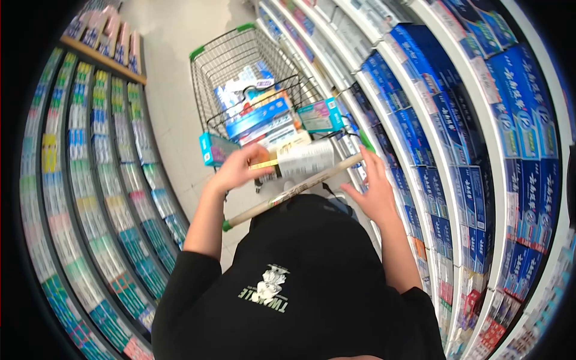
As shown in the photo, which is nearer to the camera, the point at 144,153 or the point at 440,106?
the point at 440,106

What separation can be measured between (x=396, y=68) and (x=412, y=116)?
0.581 feet

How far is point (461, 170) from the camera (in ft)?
1.29

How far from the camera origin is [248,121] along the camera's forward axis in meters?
0.58

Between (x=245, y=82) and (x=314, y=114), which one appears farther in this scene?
(x=245, y=82)

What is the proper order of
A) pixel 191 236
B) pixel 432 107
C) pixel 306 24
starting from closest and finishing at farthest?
pixel 191 236, pixel 432 107, pixel 306 24

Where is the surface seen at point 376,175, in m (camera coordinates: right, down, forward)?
(0.159, -0.024, 0.366)

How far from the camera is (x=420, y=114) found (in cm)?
44.0

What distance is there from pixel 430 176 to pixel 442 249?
1.310ft

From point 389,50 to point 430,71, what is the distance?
0.492 feet

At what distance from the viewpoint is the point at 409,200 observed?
0.82 meters

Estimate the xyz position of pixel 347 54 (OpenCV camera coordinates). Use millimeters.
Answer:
(194, -555, 613)

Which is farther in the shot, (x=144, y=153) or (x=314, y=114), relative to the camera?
(x=144, y=153)

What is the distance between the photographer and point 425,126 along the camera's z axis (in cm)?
44.6

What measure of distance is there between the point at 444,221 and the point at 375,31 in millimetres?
758

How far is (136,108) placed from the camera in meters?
1.20

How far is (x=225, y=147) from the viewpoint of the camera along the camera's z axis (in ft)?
2.12

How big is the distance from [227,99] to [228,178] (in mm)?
736

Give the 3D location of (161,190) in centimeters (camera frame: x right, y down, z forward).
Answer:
(-120.6, 3.2, 124.2)

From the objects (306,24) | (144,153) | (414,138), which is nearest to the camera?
(414,138)

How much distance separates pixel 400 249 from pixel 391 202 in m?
0.11

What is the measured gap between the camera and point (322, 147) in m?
0.42

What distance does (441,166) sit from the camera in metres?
0.46
